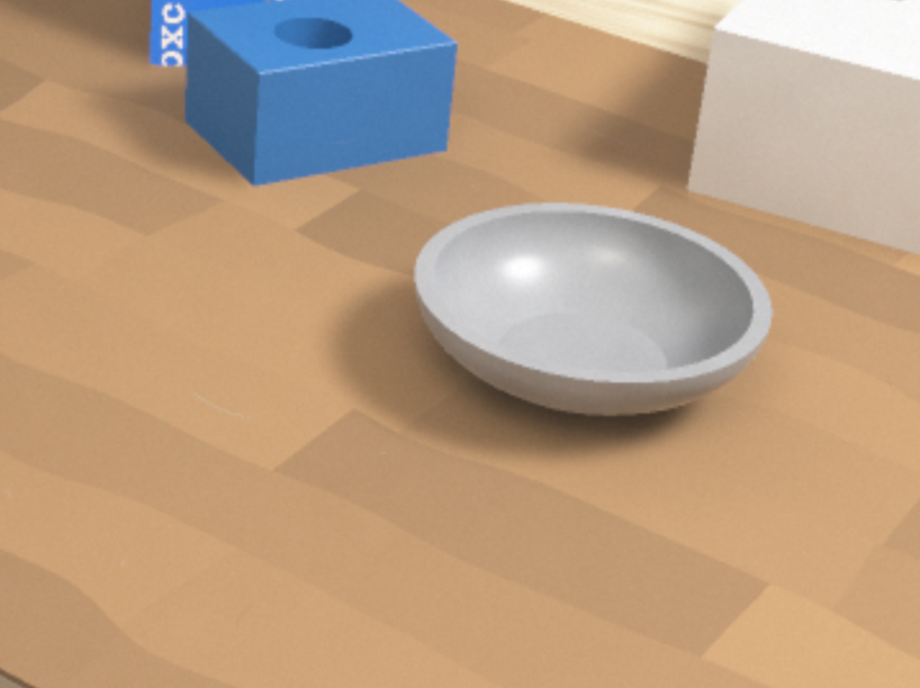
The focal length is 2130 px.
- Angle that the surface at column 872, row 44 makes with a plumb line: 90°
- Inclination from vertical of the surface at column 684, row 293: 46°
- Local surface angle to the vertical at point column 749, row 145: 0°
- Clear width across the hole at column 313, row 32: 2.3 cm
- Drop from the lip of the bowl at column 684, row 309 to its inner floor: 2.0 cm
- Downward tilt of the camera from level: 31°
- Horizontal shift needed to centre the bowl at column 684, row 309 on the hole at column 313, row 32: 13.9 cm
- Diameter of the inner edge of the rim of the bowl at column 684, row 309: 7.9 cm
